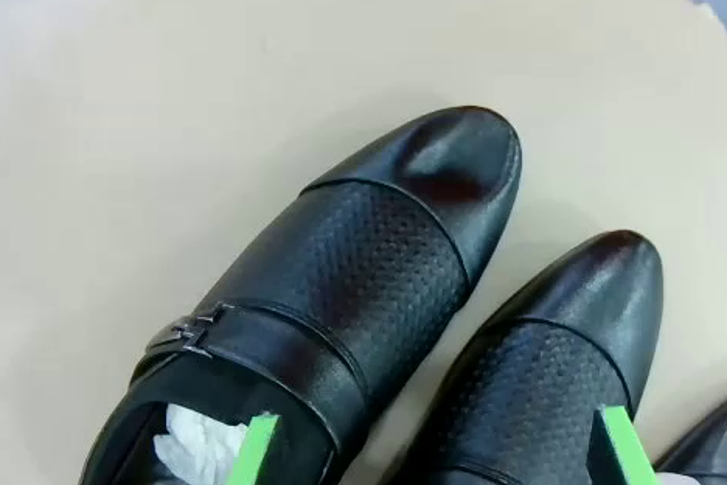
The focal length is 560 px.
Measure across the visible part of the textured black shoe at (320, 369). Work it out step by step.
True size: about 7.8 cm
Edges: (210, 291), (380, 412)
Apparent size = sqrt((380 - 210)^2 + (412 - 291)^2) = 209 px
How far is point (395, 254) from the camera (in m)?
0.212
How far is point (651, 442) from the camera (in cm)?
27.1
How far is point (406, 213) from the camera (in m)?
0.221
